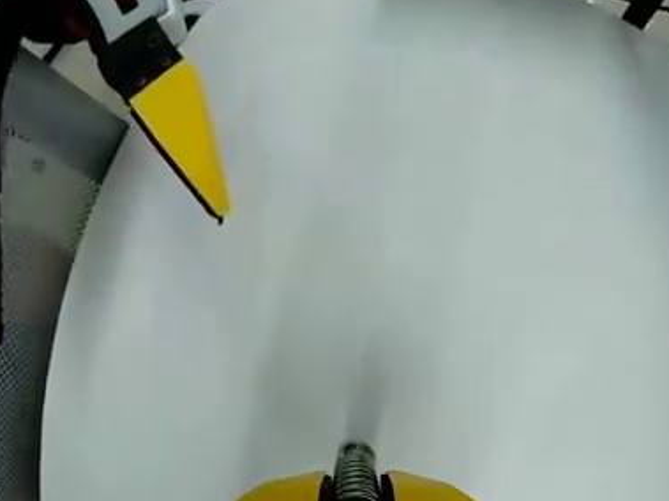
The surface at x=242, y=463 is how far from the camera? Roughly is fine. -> 14 cm
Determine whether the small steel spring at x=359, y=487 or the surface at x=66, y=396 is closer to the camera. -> the small steel spring at x=359, y=487
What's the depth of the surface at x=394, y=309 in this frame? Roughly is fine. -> 16 cm
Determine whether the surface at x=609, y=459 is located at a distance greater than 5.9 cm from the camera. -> yep
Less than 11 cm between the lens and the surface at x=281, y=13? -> nope
